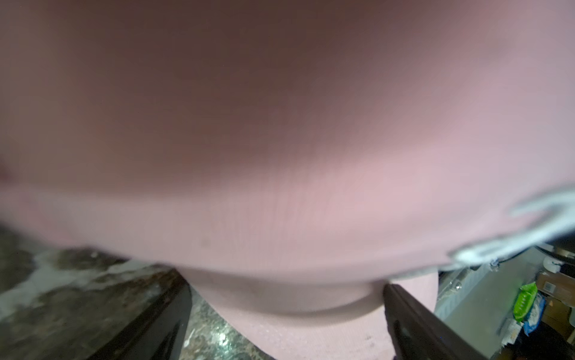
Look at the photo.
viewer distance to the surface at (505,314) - 17 inches.
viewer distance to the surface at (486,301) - 13 inches.
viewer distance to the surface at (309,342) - 4 inches.
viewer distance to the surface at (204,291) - 4 inches.
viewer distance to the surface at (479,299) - 12 inches.
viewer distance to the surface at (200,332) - 4 inches.
